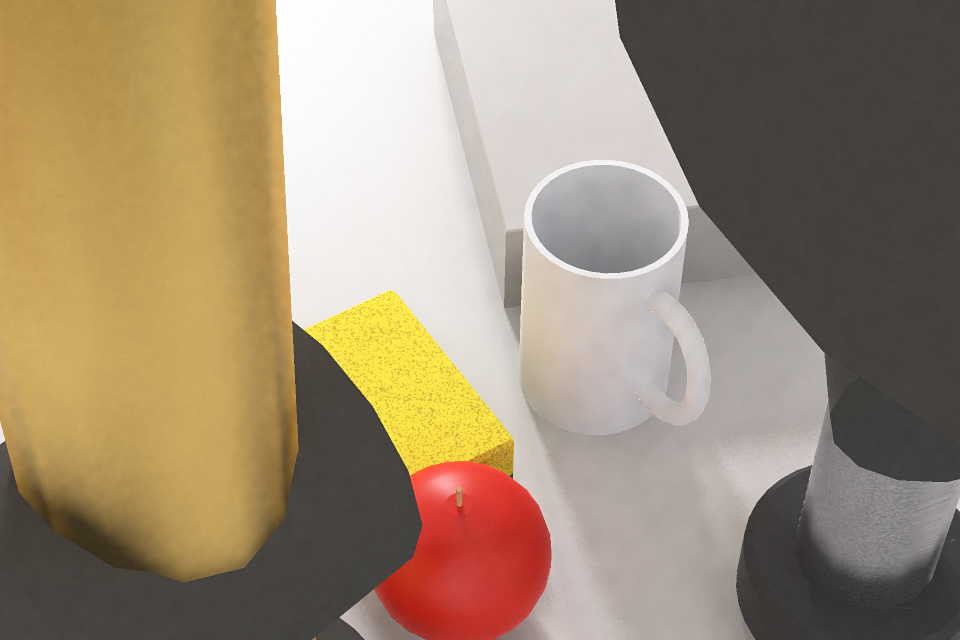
Let me know the depth of the spot at x=711, y=246. I need it in cm. Answer in a sentence.
Measured from the camera, the spot at x=711, y=246 is 89.3 centimetres away.

Tell me which of the spot at x=894, y=398 and the mug at x=606, y=320 is more distant from the lens. Answer in a sentence.
Between the spot at x=894, y=398 and the mug at x=606, y=320, the more distant from the lens is the mug at x=606, y=320.

Need the camera-distance difference: the spot at x=359, y=115 minus the spot at x=789, y=263. I need it in cm. Answer in a sentence.
From the viewpoint, the spot at x=359, y=115 is farther than the spot at x=789, y=263 by approximately 74.8 centimetres.

